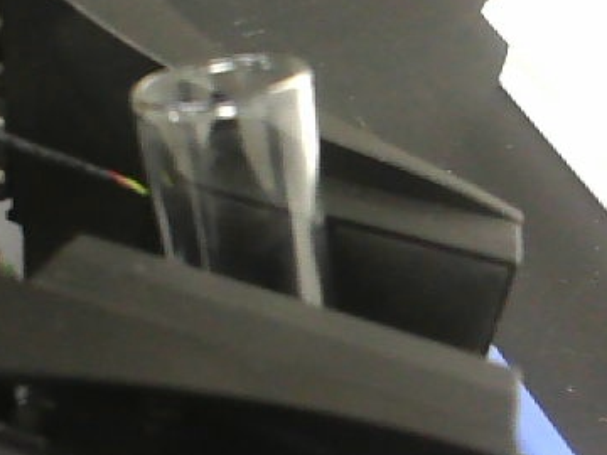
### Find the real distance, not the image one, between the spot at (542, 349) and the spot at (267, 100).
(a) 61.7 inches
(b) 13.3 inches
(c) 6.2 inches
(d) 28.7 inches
(b) 13.3 inches

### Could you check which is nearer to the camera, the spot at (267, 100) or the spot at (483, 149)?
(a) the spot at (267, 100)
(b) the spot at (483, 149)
(a) the spot at (267, 100)

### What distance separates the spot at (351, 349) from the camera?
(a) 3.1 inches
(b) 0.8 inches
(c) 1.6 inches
(a) 3.1 inches

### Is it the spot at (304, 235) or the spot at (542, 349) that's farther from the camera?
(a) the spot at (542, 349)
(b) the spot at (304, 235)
(a) the spot at (542, 349)

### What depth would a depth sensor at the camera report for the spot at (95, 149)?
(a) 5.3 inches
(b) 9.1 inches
(a) 5.3 inches

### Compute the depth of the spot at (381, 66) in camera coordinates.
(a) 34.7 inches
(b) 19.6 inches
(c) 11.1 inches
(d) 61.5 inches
(b) 19.6 inches

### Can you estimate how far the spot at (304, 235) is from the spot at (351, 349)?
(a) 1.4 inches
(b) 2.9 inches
(a) 1.4 inches

